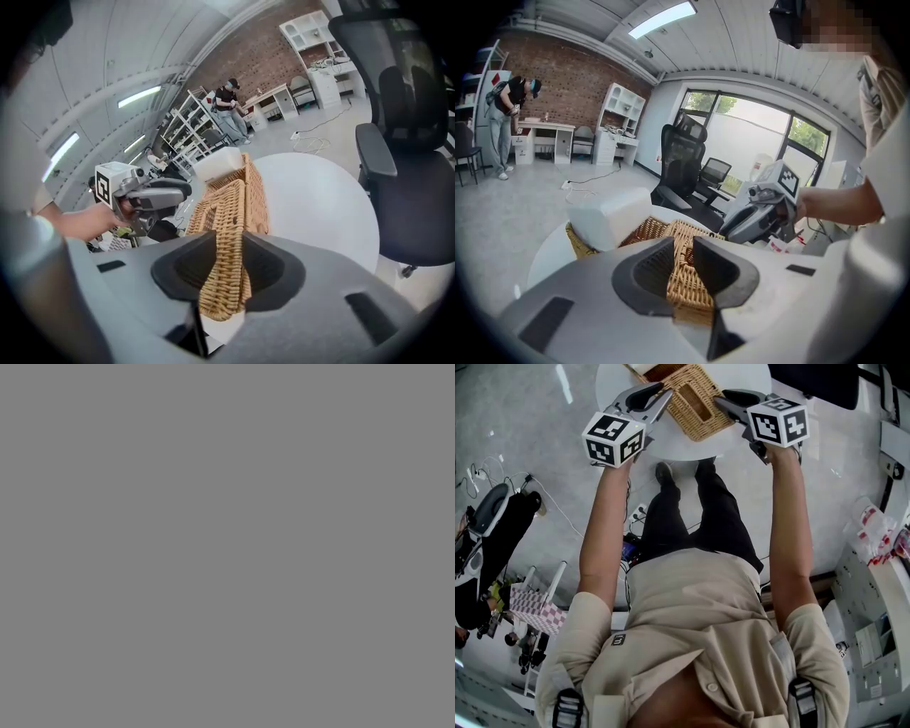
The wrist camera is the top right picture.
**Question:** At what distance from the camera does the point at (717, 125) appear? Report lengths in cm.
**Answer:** 222.6 centimeters

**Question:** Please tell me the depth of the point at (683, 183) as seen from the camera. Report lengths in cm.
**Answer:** 98.9 centimeters

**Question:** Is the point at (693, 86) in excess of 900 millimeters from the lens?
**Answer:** yes

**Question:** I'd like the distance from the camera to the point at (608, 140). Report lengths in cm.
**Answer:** 201.5 centimeters

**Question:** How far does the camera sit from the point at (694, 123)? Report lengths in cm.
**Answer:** 87.7 centimeters

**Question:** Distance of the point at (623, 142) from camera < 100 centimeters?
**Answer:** no

